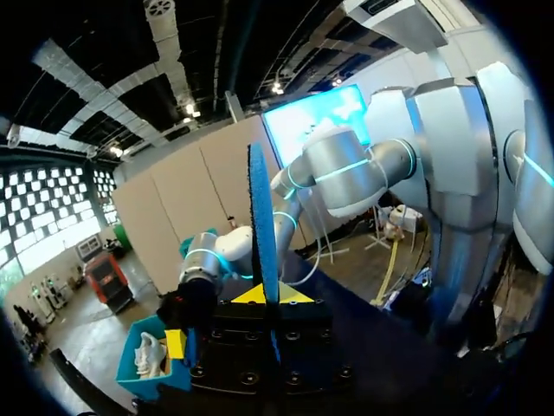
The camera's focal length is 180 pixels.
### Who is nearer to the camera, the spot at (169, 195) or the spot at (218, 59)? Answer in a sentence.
Of the spot at (169, 195) and the spot at (218, 59), the camera is closer to the spot at (169, 195).

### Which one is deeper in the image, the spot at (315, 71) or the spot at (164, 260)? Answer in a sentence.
Given the spot at (164, 260) and the spot at (315, 71), the farther one from the lens is the spot at (315, 71).

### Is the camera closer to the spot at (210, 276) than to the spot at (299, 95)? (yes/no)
Yes.

